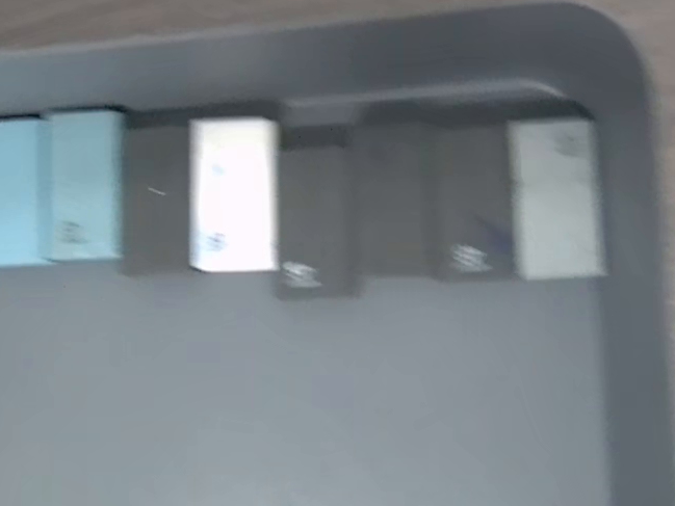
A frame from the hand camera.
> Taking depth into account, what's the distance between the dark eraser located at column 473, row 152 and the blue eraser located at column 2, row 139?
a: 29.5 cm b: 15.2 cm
b
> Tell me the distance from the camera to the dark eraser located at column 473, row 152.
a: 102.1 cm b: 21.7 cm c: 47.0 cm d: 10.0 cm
b
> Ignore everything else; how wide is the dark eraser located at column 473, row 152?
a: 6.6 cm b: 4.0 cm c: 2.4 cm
c
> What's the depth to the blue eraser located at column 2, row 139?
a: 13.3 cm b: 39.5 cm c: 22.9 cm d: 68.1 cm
c
